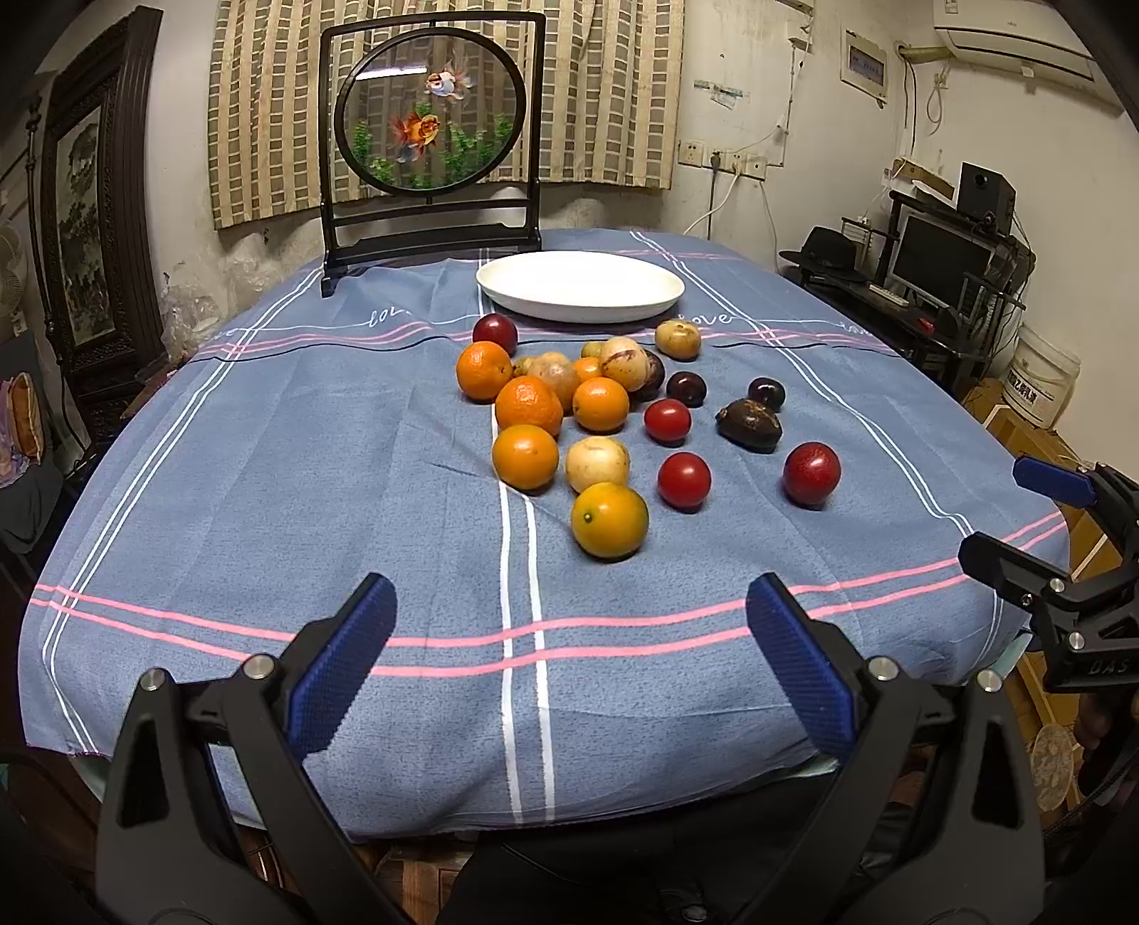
If the arm is centered on the red fruit at <812, 470> and needs to be centered on the yellow-orange round fruit at <524, 454>, does it move right or left in the camera view? Answer: Left
If a zoomed-in crop is centered on the red fruit at <812, 470> and I want it on the yellow-orange round fruit at <524, 454> instead, which way do I slide the crop, right or left? Answer: Left
